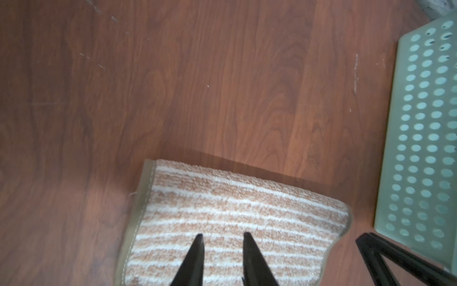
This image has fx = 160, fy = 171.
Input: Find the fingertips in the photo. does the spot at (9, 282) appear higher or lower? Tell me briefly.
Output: The spot at (9, 282) is lower in the photo.
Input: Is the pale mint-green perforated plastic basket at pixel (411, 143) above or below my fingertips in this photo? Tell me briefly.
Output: In the photo, the pale mint-green perforated plastic basket at pixel (411, 143) is above the fingertips.
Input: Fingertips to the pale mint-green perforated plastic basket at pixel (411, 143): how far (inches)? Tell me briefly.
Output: roughly 12.3 inches
